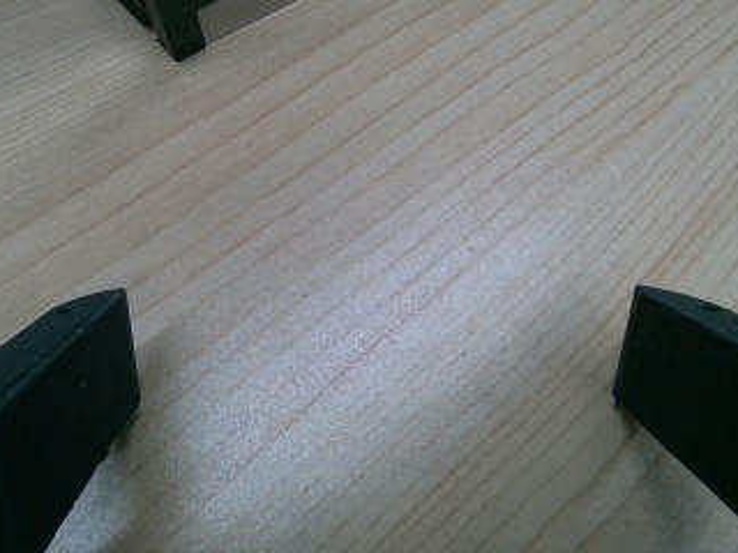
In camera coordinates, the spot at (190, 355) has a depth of 12.9cm.
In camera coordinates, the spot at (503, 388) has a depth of 13.1cm.
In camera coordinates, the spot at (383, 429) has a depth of 12.4cm.
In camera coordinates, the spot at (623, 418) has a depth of 13.0cm.
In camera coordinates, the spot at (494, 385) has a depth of 13.1cm.
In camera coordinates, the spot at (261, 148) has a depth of 16.2cm.
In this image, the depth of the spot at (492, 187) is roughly 16.0cm.
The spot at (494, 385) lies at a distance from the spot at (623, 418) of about 3.2cm.
